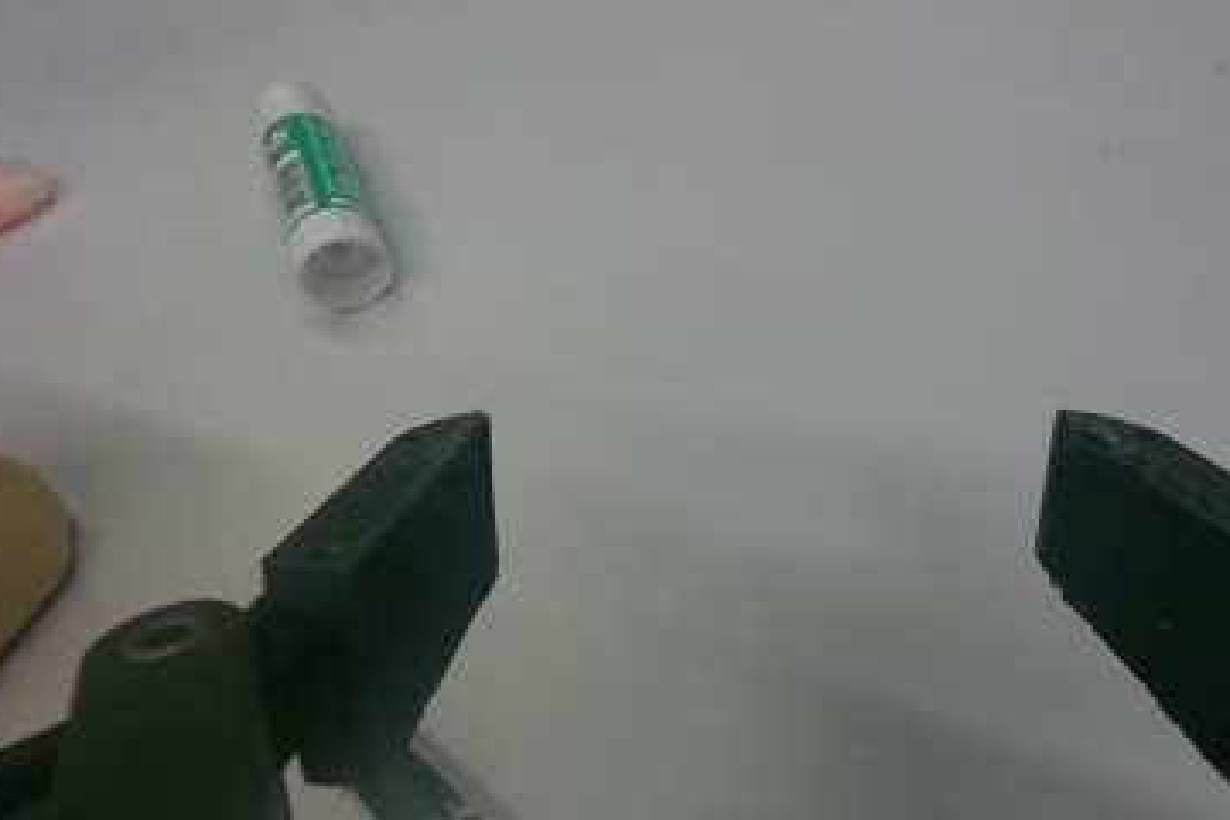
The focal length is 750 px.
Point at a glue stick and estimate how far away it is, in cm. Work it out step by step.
Pixel: (336, 240)
Edges: (282, 207), (355, 179)
Size in pixels = sqrt((355 - 282)**2 + (207 - 179)**2) = 78 px
True size ~ 2.2 cm
Distance from the camera = focal length * true size / size in pixels = 750 * 2.2 / 78 = 21.2 cm
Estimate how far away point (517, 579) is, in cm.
16.0
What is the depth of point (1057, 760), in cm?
12.6
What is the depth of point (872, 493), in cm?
15.9
